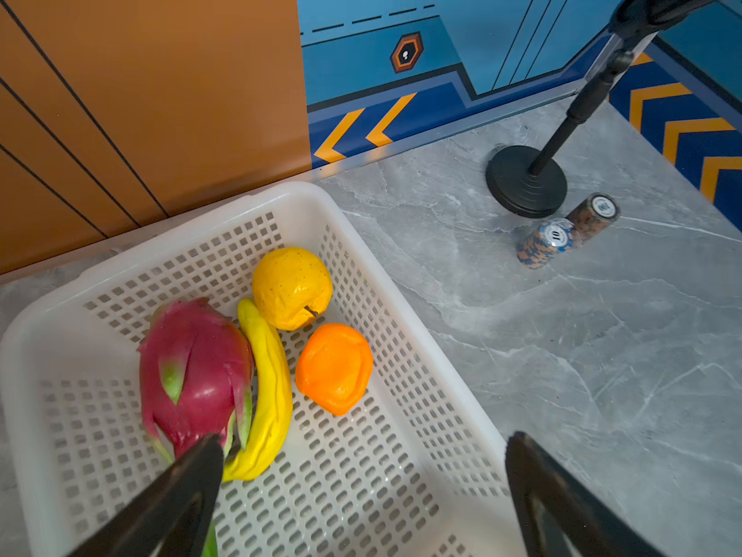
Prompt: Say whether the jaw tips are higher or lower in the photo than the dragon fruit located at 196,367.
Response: The jaw tips are lower in the photo.

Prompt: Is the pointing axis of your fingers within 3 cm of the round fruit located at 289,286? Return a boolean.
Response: false

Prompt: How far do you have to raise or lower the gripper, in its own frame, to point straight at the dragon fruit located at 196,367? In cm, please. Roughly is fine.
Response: The TCP, moving up or down in the gripper frame to center on the dragon fruit located at 196,367, needs to go 8 cm down.

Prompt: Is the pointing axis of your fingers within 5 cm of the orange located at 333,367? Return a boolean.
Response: false

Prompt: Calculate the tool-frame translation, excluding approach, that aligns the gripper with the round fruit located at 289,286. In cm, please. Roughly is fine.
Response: The alignment correction needed for the round fruit located at 289,286 in the gripper's own frame is 7 cm left and 5 cm down.

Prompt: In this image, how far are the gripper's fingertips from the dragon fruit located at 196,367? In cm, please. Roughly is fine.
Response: From the fingertips, the distance to the dragon fruit located at 196,367 comes to 19 cm.

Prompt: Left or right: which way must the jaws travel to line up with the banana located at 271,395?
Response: The lateral correction needed for the banana located at 271,395 is to the left.

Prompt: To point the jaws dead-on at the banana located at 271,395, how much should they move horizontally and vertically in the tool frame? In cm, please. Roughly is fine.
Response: The sideways and vertical offset from the gripper's axis to the banana located at 271,395 is 8 cm left and 13 cm down.

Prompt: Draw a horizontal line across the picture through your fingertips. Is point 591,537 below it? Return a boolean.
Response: True.

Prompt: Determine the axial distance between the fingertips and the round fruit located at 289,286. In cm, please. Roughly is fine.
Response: Projected onto the approach axis, the distance from the fingertips to the round fruit located at 289,286 comes to 18 cm.

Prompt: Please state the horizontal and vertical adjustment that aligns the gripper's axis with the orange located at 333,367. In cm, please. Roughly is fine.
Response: The alignment correction needed for the orange located at 333,367 in the gripper's own frame is 3 cm left and 10 cm down.

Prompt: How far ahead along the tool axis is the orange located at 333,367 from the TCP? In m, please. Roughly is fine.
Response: The gripper's remaining advance to be level with the orange located at 333,367 is 0.15 m.

